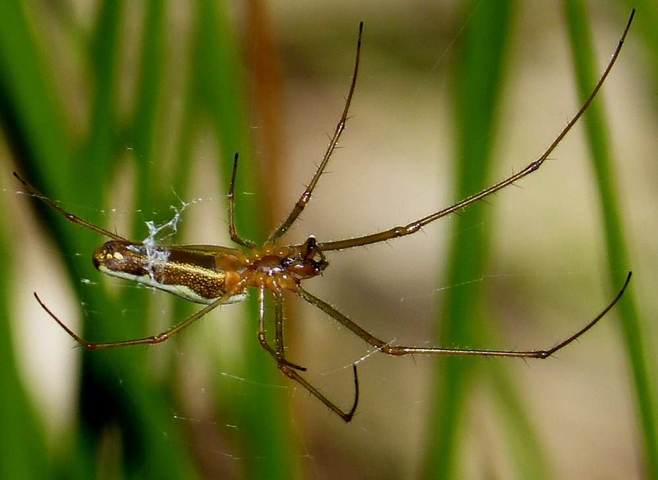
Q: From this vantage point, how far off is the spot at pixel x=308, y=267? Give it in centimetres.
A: 6.7 centimetres.
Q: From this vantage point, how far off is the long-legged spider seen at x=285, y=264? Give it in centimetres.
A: 6.7 centimetres.
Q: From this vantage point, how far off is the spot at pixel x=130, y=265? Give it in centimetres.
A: 6.0 centimetres.
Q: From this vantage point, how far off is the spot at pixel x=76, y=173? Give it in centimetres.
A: 5.8 centimetres.
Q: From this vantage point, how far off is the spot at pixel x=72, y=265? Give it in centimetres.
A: 5.9 centimetres.
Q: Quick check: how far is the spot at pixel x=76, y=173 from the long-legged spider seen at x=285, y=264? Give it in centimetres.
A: 1.6 centimetres.
